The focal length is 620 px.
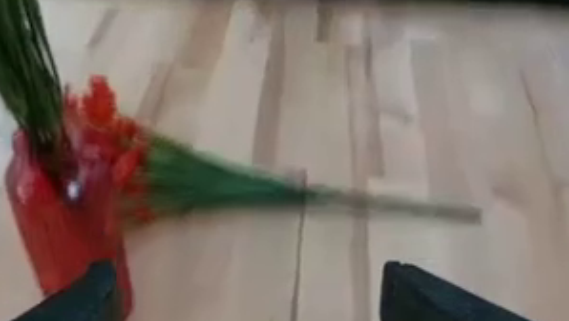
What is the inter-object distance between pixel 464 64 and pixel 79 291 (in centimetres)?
54.7

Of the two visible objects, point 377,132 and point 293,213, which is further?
point 377,132

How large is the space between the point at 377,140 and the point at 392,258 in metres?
0.119

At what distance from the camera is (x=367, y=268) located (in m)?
0.404

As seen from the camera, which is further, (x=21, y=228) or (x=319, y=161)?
(x=319, y=161)

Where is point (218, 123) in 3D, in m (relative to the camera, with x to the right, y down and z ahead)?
(-0.055, -0.030, 0.506)

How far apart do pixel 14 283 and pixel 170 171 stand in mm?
130

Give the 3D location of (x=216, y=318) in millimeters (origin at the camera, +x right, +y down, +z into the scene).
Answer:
(-41, 94, 366)

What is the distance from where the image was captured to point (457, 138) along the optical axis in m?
0.508

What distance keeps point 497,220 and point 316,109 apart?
16.7 centimetres

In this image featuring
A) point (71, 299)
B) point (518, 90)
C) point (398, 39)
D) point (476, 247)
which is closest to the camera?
point (71, 299)

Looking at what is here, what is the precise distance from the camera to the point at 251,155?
1.567 ft

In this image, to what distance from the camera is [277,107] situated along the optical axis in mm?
526

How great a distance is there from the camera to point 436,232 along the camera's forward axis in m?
0.431

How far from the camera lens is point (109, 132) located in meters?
0.424

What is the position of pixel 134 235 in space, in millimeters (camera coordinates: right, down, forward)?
(-102, 51, 409)

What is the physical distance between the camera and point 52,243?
297 mm

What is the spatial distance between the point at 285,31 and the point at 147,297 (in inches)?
13.15

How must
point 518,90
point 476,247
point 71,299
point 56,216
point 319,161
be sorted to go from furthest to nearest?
point 518,90, point 319,161, point 476,247, point 56,216, point 71,299

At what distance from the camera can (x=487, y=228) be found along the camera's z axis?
1.437ft

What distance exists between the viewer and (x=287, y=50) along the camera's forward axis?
594 mm

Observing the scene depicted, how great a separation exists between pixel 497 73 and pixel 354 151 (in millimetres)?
178

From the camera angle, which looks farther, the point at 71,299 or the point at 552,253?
the point at 552,253
